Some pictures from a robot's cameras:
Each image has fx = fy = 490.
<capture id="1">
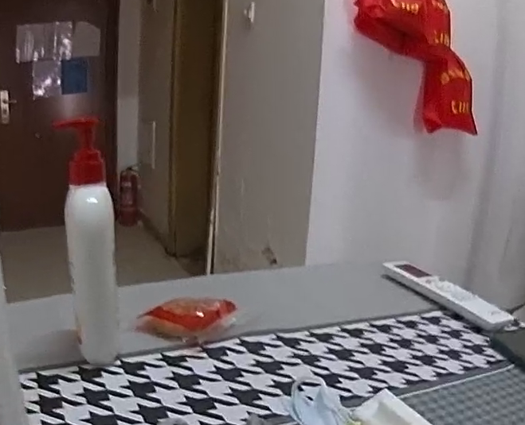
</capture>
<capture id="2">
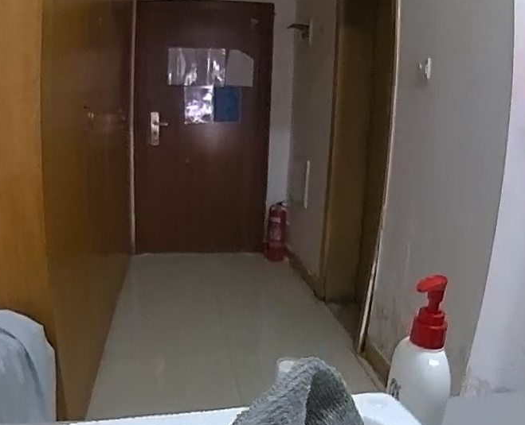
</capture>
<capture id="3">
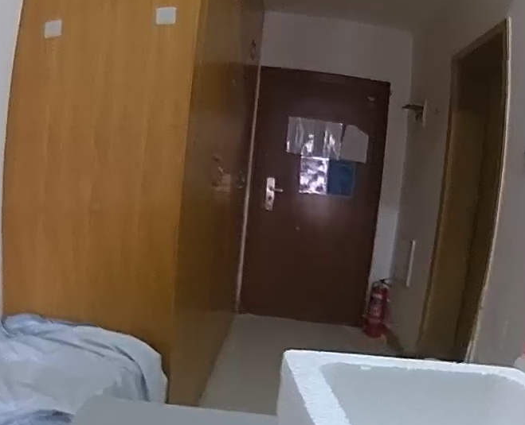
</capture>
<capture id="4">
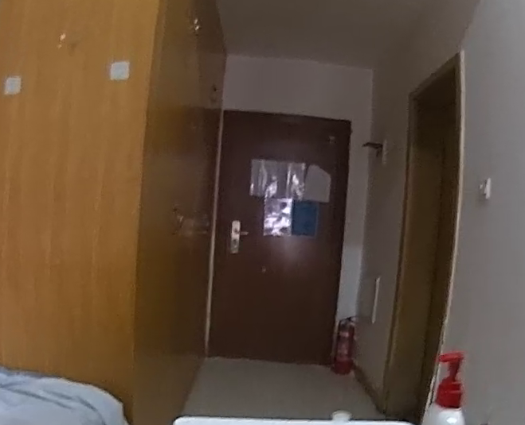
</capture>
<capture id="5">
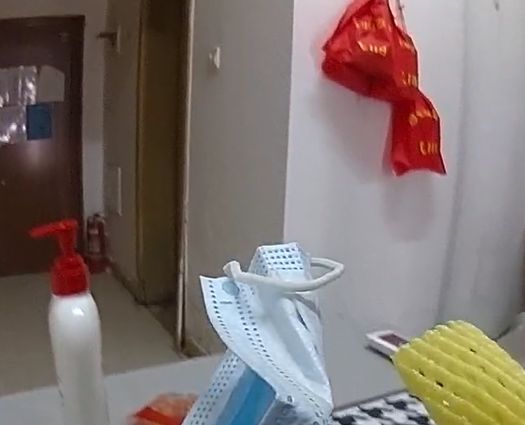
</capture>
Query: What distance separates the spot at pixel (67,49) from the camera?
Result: 3467 mm
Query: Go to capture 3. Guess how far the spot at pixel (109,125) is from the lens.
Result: 1409 mm
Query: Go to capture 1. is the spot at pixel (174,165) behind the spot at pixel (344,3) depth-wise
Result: Yep
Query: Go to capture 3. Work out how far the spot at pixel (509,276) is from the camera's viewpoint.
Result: 1862 mm
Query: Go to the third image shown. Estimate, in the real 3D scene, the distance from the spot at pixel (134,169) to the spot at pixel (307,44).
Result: 2895 mm
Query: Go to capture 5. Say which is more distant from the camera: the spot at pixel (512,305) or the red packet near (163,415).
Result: The spot at pixel (512,305)
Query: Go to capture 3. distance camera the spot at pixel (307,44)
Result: 3904 mm
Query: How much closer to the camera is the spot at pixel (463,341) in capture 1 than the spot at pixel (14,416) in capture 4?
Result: 657 mm
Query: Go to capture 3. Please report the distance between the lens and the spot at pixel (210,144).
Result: 1867 mm
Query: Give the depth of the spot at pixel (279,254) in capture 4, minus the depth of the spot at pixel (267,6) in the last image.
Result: 2447 mm
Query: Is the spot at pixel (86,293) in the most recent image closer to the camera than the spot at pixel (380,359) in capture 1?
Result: Yep
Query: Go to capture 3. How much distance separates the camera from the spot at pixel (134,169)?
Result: 1413 mm
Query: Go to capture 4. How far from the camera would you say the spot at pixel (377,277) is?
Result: 3430 mm
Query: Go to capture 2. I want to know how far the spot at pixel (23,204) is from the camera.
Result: 1222 mm
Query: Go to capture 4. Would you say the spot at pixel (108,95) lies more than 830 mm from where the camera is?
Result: Yep
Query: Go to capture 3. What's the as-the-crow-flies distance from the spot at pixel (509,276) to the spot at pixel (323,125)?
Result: 2309 mm
